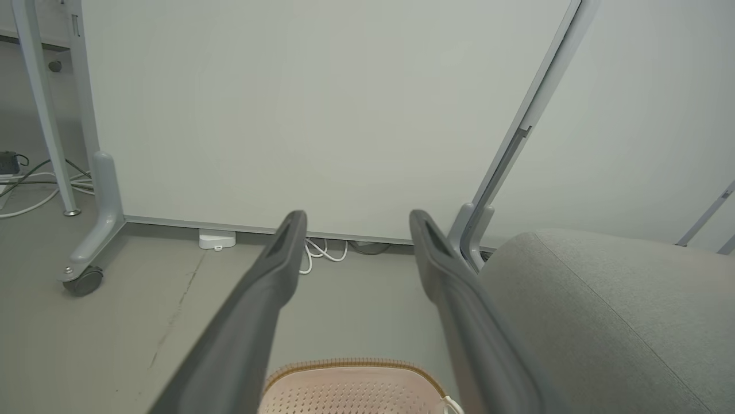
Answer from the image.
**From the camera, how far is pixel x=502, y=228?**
96.2 centimeters, roughly.

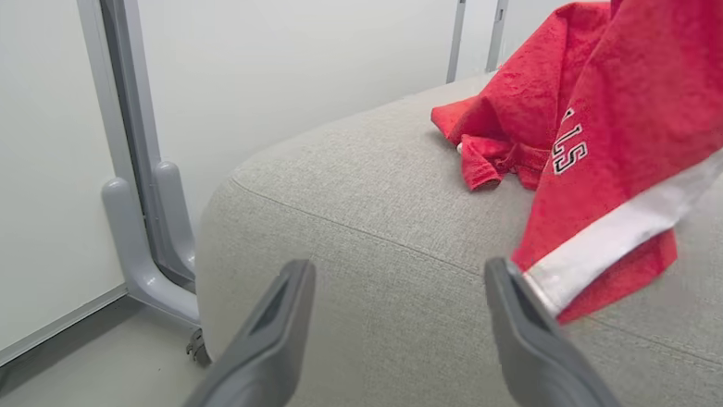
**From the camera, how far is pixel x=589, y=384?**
6.3 centimeters, roughly.

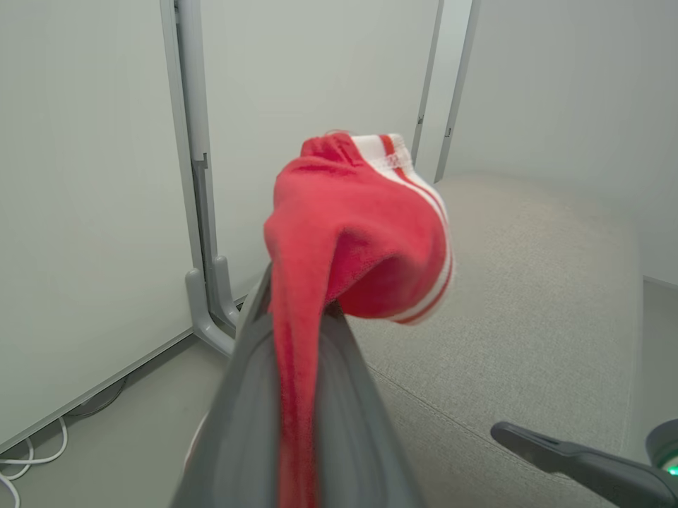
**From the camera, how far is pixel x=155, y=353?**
76.9 centimeters, roughly.

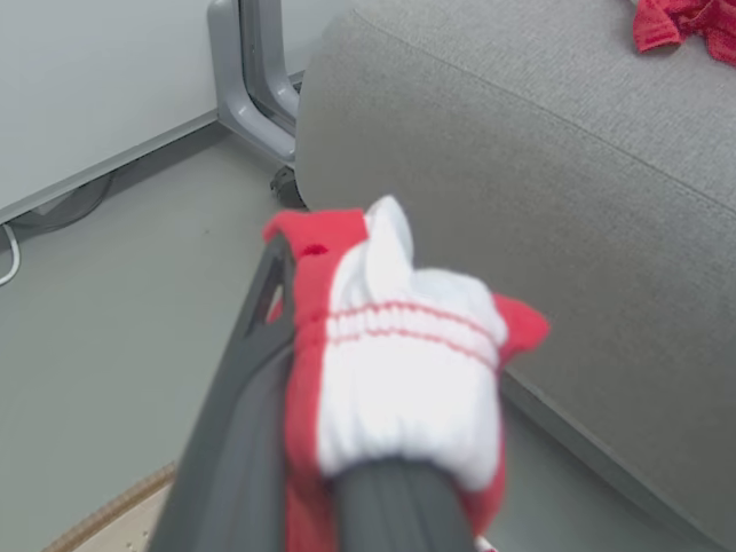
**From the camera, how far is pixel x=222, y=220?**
75.1 centimeters, roughly.

